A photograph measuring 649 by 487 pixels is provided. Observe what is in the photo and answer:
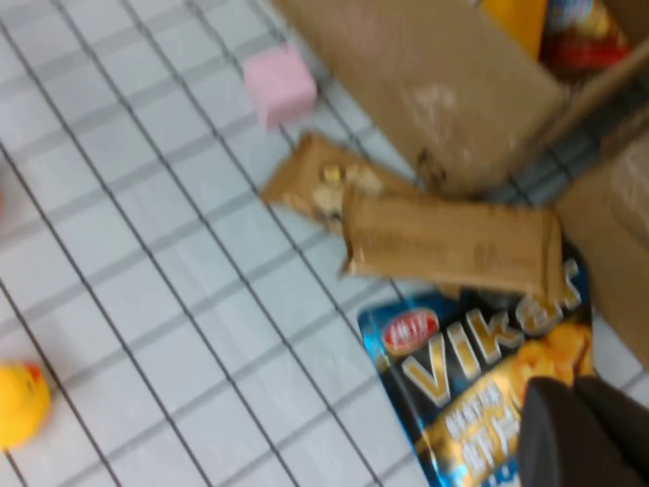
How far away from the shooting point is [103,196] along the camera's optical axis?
41.4 cm

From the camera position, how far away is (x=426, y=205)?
39.7cm

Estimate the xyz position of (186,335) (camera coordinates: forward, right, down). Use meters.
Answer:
(0.387, -0.086, 0.049)

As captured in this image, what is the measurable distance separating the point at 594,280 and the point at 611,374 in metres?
0.069

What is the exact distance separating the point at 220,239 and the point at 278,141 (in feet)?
0.287

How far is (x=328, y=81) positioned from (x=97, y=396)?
26.9cm

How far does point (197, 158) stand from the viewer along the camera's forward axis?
0.435 meters

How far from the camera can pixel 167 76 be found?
461mm

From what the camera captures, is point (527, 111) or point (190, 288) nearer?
point (527, 111)

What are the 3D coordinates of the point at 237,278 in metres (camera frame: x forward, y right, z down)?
(0.401, -0.055, 0.014)

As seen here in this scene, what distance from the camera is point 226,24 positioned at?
48.3 centimetres

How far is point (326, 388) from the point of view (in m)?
0.385

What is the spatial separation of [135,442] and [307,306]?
0.131 meters

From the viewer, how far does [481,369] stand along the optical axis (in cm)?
36.5

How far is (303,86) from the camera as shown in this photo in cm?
42.1

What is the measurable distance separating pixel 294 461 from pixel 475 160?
20.6 cm

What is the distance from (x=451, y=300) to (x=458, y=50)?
157 mm

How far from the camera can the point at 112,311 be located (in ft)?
1.273

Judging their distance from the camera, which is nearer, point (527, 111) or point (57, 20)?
point (527, 111)

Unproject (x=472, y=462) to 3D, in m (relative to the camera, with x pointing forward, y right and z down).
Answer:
(0.354, 0.085, 0.117)

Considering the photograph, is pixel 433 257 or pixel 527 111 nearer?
pixel 527 111
